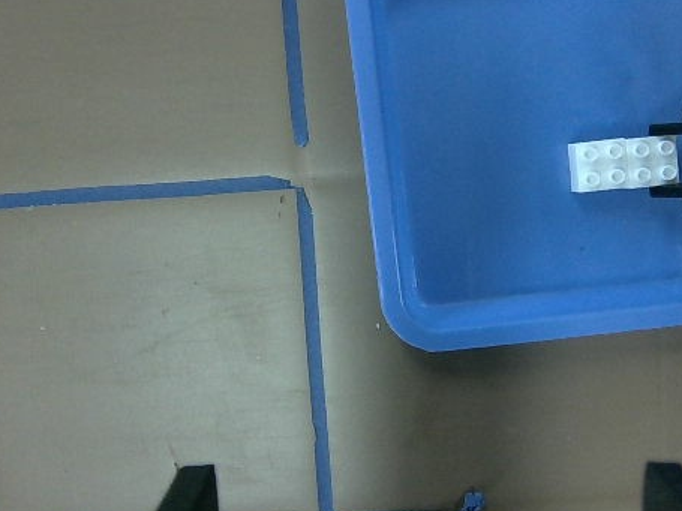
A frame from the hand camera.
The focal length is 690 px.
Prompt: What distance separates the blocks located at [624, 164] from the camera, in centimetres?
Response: About 43.5 centimetres.

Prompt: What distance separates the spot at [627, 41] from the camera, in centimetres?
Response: About 44.3 centimetres.

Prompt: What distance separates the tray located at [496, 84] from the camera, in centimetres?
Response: About 45.2 centimetres.

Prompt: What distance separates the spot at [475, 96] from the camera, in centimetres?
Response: About 45.4 centimetres.

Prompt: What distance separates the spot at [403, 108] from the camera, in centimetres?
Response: About 45.8 centimetres.

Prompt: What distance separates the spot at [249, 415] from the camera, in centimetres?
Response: About 49.5 centimetres.

